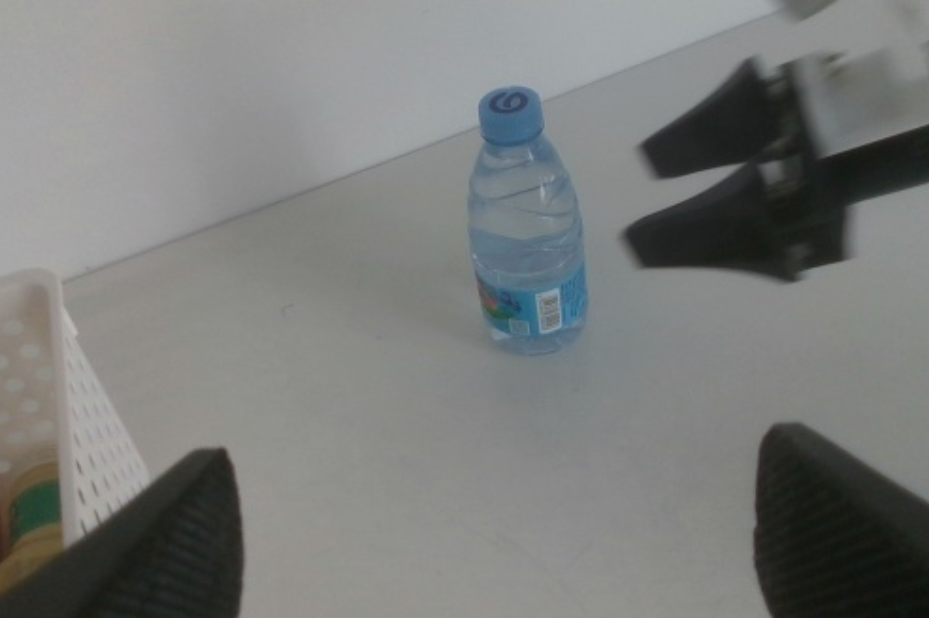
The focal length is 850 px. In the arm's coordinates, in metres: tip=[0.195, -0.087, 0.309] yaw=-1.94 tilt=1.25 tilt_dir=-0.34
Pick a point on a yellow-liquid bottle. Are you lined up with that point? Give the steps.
Yellow-liquid bottle: at (38, 543)
Going straight down, the gripper lands: below the picture
Offset right in the picture: about -0.226 m
Offset up in the picture: about 0.149 m
Picture right, in the arm's axes = (cos(yaw), sin(yaw)) = (cos(-1.94), sin(-1.94)) = (-0.361, -0.933)
Picture up, in the arm's axes = (-sin(yaw), cos(yaw)) = (0.933, -0.361)
Move = offset right * picture right + offset up * picture up = -0.226 * (-0.361, -0.933) + 0.149 * (0.933, -0.361) = (0.221, 0.157) m
Target = tip + move = (0.195, -0.087) + (0.221, 0.157) = (0.416, 0.070) m
Length of the move = sqrt(0.221^2 + 0.157^2) = 0.271 m
Lined up (within 0.02 m)? 0.271 >= 0.02, so no
